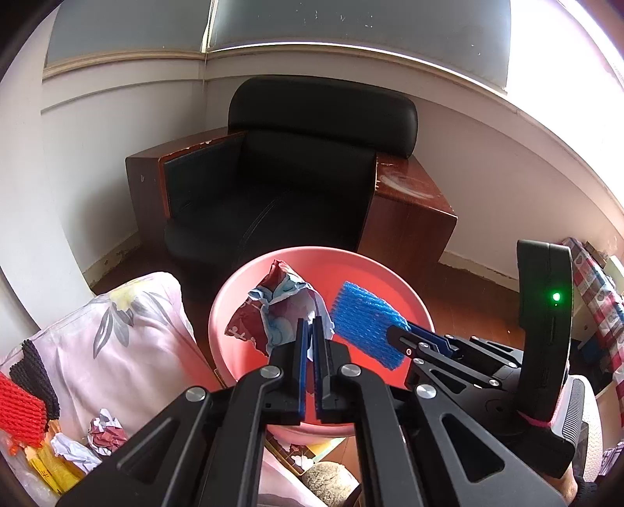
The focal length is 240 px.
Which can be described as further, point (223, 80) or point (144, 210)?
point (223, 80)

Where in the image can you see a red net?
(20, 410)

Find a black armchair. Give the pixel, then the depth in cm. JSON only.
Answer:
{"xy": [296, 176], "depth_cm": 86.8}

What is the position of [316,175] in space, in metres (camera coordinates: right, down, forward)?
(0.023, -0.329, 0.852)

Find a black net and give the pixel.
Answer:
(35,374)

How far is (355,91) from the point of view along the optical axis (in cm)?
76.7

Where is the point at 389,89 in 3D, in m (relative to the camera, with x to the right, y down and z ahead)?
(0.342, -0.757, 0.795)

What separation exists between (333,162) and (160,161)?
59.0 centimetres

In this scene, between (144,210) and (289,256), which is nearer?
(289,256)

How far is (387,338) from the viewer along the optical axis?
19.2 cm

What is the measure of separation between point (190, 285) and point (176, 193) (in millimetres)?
287

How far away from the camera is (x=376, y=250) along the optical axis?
1.604 feet

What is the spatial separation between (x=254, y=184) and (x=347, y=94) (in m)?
0.522

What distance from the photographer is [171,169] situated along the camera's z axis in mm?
555

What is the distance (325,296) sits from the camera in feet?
1.134

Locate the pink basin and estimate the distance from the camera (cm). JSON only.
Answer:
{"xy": [222, 308], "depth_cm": 22.0}

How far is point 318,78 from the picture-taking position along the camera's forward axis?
0.812 meters

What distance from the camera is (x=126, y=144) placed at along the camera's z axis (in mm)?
747

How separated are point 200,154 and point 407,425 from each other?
0.814 metres

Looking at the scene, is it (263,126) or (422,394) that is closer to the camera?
(422,394)

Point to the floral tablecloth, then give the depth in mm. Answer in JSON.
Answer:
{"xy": [129, 343], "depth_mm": 191}

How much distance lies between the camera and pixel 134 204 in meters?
0.611
